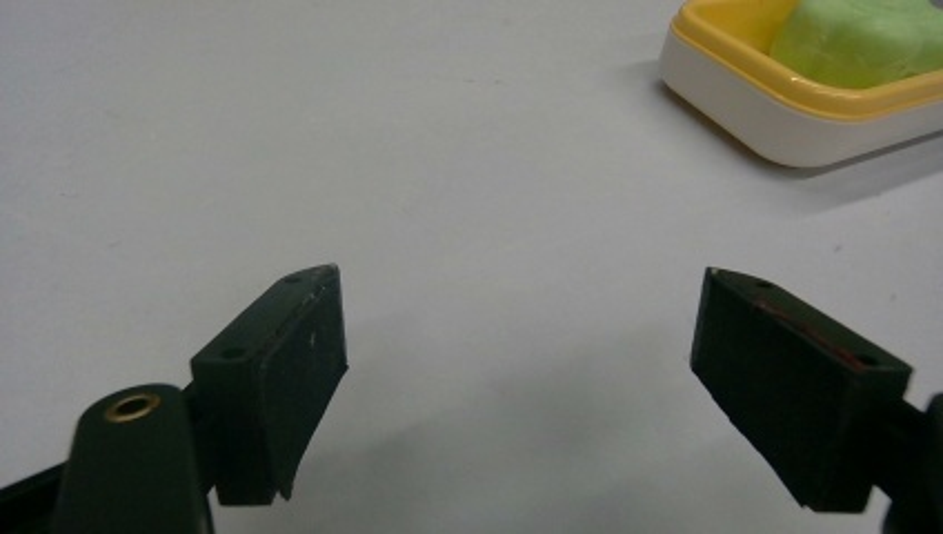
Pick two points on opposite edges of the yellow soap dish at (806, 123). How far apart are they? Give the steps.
Actual size ≈ 14.6 cm
Edge pixels: (672, 27), (904, 139)
Size in the image = √((904 − 672)² + (139 − 27)²) = 258 px
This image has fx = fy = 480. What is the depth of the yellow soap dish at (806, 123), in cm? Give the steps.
Depth = focal length × actual size ÷ size in the image = 480 × 14.6 ÷ 258 = 27.2 cm
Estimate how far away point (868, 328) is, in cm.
20.6
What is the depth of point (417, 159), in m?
0.264
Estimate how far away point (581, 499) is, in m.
0.155
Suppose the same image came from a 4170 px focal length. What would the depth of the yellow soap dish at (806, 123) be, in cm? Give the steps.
Depth = focal length × actual size ÷ size in the image = 4170 × 14.6 ÷ 258 = 236.0 cm
